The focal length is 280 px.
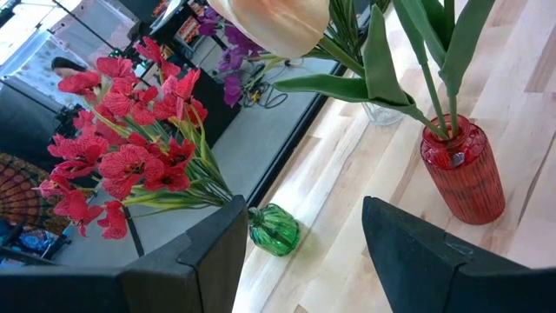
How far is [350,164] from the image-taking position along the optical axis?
1.471 feet

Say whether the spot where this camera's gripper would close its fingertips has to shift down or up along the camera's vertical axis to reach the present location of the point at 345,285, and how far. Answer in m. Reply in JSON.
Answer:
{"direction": "down", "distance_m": 0.137}

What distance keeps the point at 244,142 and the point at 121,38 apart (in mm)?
2339

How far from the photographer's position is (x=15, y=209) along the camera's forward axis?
389.0cm

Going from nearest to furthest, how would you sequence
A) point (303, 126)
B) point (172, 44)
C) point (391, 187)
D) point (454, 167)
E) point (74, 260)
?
point (454, 167), point (391, 187), point (303, 126), point (172, 44), point (74, 260)

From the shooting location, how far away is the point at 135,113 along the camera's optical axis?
0.586ft

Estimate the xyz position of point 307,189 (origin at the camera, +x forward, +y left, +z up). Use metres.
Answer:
(0.478, -0.045, -0.051)

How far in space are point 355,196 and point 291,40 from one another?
33.8cm

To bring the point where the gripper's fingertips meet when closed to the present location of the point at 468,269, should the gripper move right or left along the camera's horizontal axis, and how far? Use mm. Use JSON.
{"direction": "right", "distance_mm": 28}

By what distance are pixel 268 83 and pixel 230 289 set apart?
114.60 inches

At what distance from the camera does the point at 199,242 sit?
69mm

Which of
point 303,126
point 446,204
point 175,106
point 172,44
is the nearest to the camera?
point 175,106

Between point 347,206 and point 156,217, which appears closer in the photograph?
point 347,206

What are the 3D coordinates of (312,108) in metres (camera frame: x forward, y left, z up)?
(0.579, -0.065, 0.104)

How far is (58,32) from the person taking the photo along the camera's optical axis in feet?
10.09

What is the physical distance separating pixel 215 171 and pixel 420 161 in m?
0.27

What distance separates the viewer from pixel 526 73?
0.35m

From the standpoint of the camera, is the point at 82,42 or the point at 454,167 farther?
the point at 82,42

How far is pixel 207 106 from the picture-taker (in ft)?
8.85

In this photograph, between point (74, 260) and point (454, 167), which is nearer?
point (454, 167)

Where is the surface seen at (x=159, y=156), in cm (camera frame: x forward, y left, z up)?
(18.6, 8.0, 0.2)

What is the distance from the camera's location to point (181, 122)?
0.675 ft

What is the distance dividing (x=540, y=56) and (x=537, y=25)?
0.06 meters

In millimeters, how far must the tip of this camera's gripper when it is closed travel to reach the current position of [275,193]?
415

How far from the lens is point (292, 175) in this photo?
52.3 centimetres

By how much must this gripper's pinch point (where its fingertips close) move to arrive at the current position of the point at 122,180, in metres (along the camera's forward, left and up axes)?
(0.057, 0.104, 0.006)

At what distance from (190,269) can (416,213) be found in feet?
1.12
